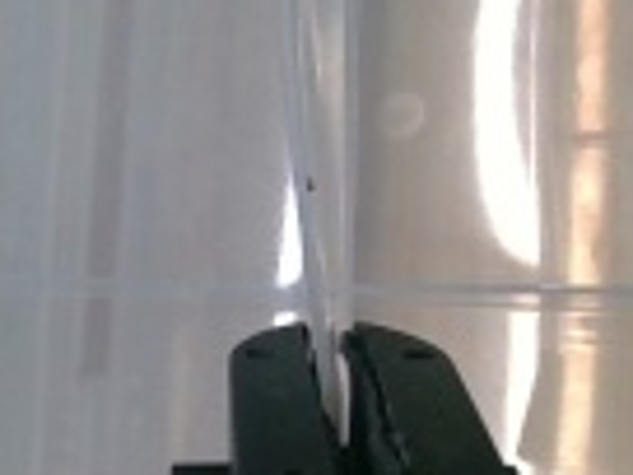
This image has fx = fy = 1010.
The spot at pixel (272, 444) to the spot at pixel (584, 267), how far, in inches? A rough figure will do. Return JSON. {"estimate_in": 8}
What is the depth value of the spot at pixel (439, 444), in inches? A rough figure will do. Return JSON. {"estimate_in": 3}
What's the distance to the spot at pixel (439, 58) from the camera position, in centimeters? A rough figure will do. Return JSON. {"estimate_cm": 30}
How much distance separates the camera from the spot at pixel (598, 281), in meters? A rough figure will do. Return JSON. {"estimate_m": 0.28}
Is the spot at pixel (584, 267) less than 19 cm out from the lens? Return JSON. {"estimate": false}
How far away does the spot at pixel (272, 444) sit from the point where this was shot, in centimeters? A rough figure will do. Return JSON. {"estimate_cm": 9}
